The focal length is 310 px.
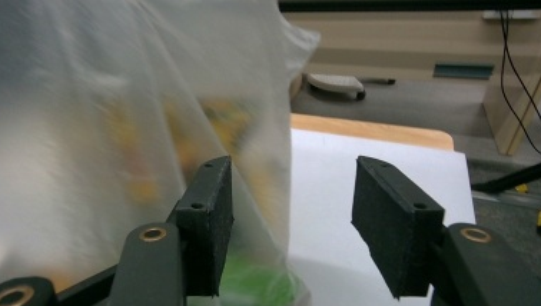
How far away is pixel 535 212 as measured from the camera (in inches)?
45.08

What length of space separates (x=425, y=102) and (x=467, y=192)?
170.0 centimetres

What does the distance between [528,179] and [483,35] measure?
572 millimetres

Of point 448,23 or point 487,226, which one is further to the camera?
point 448,23

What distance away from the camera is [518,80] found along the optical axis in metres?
1.248

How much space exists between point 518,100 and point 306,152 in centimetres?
127.8

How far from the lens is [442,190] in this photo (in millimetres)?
393

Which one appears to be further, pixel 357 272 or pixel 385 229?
pixel 357 272

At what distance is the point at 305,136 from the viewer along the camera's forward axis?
0.525 meters

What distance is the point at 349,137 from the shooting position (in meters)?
0.510

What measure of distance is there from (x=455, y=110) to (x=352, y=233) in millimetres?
1773

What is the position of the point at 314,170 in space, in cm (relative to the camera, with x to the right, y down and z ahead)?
(6.2, 2.6, 44.5)

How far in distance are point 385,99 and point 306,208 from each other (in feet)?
5.831

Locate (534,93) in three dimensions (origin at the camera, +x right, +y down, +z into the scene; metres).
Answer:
(1.052, -0.236, 1.248)

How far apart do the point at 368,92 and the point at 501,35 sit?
3.025ft

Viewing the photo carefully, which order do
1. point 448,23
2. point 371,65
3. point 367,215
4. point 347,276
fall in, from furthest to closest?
point 371,65
point 448,23
point 347,276
point 367,215

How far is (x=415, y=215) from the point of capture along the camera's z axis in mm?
69

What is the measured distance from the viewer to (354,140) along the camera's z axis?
0.503 meters

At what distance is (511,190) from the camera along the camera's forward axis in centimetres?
124.3

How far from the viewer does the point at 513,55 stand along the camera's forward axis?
1.211 m

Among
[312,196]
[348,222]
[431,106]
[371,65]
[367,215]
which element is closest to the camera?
[367,215]

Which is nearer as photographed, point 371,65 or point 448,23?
point 448,23

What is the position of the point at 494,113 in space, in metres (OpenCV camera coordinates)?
(1.137, -0.199, 1.584)
